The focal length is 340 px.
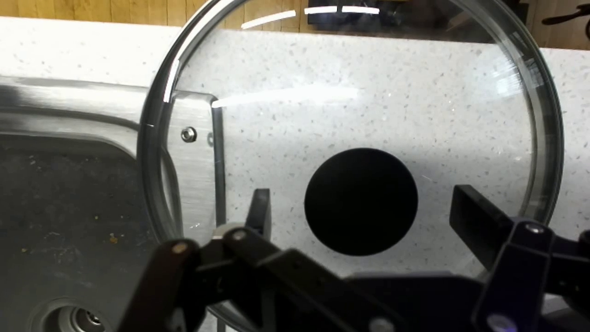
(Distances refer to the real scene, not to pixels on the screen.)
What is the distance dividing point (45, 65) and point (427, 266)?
12.03 inches

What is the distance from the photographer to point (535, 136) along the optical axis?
0.23 metres

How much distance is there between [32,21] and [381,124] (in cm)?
24.4

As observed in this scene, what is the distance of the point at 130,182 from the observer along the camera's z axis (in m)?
0.38

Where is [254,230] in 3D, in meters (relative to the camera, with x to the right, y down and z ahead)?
(-0.016, 0.025, 0.124)

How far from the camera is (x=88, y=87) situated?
22.9 centimetres

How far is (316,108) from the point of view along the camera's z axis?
0.23 metres

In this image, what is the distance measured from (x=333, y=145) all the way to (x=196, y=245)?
144 mm

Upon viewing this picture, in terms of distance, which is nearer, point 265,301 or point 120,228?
point 265,301

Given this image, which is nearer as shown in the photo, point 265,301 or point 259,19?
point 265,301

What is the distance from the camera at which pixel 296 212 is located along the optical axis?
0.25m

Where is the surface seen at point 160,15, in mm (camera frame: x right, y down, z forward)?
(-429, -456, 1050)

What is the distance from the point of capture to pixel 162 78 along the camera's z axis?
0.716 ft

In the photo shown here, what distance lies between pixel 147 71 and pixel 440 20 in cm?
19.5

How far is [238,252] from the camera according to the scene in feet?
0.34

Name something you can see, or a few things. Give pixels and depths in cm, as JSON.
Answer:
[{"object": "knob", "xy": [361, 201], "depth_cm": 16.8}]

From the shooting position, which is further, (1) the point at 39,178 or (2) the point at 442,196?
(1) the point at 39,178

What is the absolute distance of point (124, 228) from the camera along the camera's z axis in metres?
0.39
